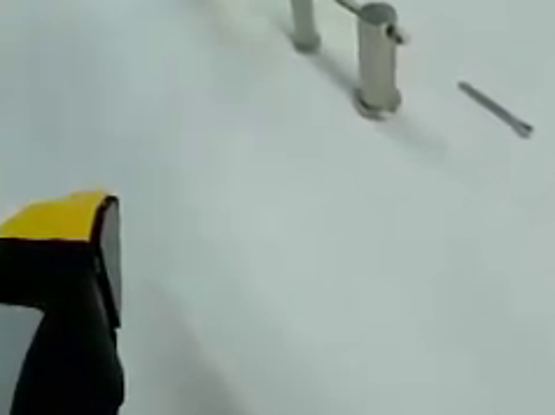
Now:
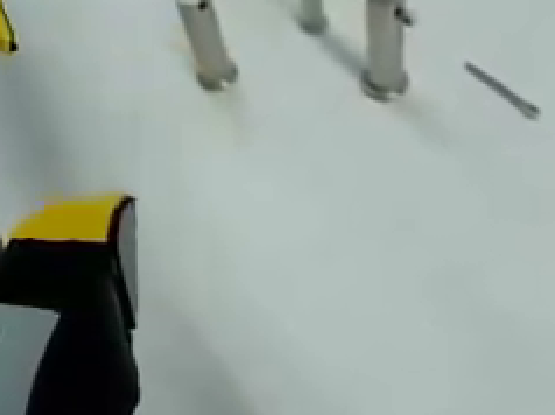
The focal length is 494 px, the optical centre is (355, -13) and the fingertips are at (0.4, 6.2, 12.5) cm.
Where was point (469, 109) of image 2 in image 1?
[462, 127]
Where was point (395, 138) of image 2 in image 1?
[387, 156]
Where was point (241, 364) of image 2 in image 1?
[240, 374]
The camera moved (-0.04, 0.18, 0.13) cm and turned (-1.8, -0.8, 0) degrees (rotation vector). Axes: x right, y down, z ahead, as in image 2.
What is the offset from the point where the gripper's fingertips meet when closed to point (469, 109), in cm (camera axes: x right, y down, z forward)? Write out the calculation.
Match in image 1: (462, 127)
Lens distortion: small
Without the rotation = (462, 127) rotated by (1.8, 0.8, 0) degrees = (468, 111)
Shift in y = 111 - 109 = 2 px, too small to triangulate
Depth by eye ≈ 25.9 cm
Right of the camera ≈ 6.2 cm
Down from the camera ≈ 6.7 cm
From the fingertips = (right, down, depth) - fingertips = (6.2, 6.7, 25.9) - (0.4, 6.2, 12.5) = (5.8, 0.5, 13.4) cm
Would the fingertips close on that exact spot? no
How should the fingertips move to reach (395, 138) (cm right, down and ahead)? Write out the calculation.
Match in image 1: (387, 156)
Lens distortion: small
Without the rotation = (387, 156) rotated by (1.8, 0.8, 0) degrees = (394, 139)
Shift in x = 394 - 395 = -1 px, too small to triangulate
Depth by eye ≈ 24.7 cm
Right of the camera ≈ 2.1 cm
Down from the camera ≈ 7.9 cm
From the fingertips = (right, down, depth) - fingertips = (2.1, 7.9, 24.7) - (0.4, 6.2, 12.5) = (1.7, 1.7, 12.2) cm
Would the fingertips close on that exact spot? no
